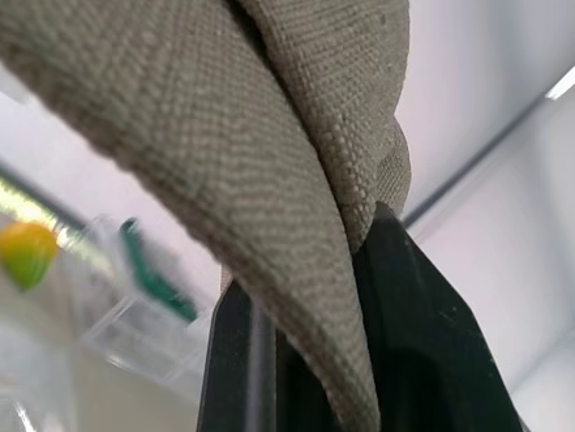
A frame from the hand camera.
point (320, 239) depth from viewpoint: 6.0cm.
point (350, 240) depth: 7.0cm.
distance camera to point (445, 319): 6.5cm.
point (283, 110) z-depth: 6.0cm.
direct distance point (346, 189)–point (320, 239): 0.9cm.
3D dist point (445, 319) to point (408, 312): 0.5cm.
